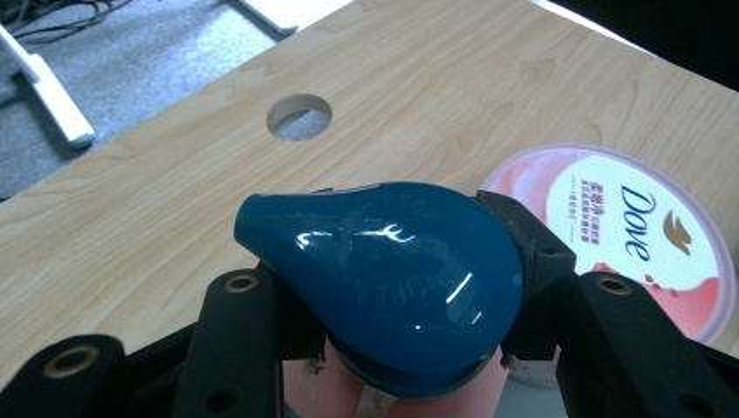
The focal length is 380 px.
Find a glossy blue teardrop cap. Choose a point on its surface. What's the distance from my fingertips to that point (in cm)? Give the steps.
Where the fingertips would meet: pixel (401, 234), depth ≈ 11.4 cm
Glossy blue teardrop cap: pixel (393, 255), depth ≈ 6.9 cm
Forward = object depth − fingertip depth = 6.9 − 11.4 = -4.5 cm
Right of the fingertips ≈ -0.5 cm
Down from the fingertips ≈ 0.1 cm
Straight-line distance = √(forward² + right² + down²) = √((-4.5)² + (-0.5)² + 0.1²) = 4.5 cm
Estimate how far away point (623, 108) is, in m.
0.28
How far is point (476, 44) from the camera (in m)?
0.33
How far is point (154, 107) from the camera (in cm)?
118.4
